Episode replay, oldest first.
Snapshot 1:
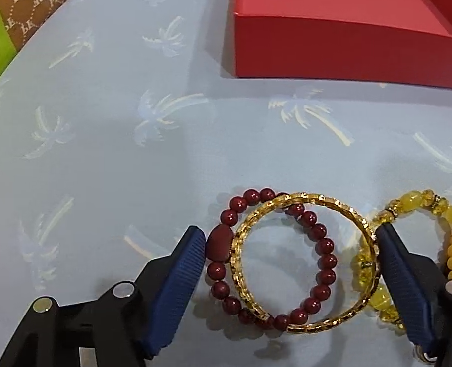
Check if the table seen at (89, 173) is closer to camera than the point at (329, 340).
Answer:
No.
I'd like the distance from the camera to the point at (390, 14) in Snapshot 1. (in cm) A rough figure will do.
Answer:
24 centimeters.
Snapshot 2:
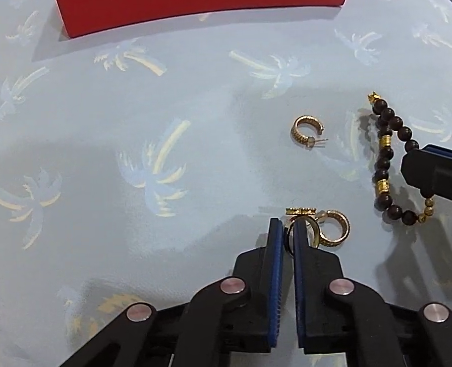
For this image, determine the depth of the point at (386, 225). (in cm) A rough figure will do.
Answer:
14 centimeters.
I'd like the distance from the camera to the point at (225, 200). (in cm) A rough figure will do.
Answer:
15 centimeters.
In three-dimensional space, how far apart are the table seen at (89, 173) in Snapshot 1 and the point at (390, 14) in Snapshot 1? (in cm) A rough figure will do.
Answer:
30 centimeters.
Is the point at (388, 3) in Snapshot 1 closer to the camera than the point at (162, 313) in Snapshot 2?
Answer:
No.
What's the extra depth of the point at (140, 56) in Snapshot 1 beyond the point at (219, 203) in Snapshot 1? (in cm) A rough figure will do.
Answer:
6 centimeters.
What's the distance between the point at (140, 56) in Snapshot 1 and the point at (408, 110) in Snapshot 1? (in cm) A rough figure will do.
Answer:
20 centimeters.
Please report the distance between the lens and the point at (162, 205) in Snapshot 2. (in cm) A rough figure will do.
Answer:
14 centimeters.
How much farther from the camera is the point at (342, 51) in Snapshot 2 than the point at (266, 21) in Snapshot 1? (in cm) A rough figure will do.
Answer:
4 centimeters.
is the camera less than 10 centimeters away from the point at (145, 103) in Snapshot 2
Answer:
No.
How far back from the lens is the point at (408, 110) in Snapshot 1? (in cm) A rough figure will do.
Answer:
17 centimeters.
